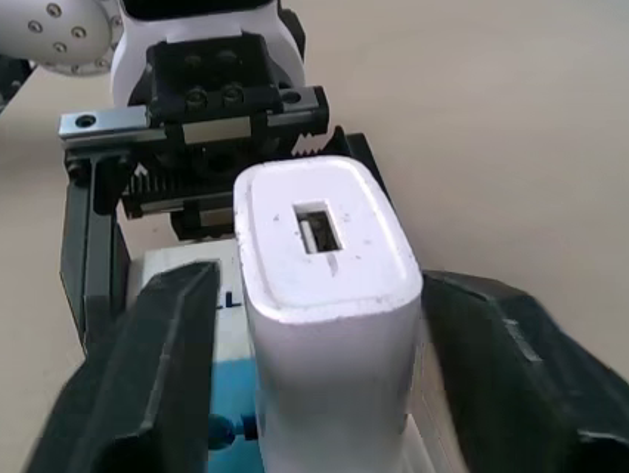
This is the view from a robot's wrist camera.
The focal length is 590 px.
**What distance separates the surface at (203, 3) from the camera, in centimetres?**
14.3 centimetres.

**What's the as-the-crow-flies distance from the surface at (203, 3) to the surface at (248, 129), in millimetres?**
33 millimetres.

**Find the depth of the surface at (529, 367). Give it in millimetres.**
75 millimetres.

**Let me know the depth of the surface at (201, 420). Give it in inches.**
3.6 inches.

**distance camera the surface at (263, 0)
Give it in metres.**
0.146 metres.

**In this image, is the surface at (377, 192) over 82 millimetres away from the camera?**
Yes.

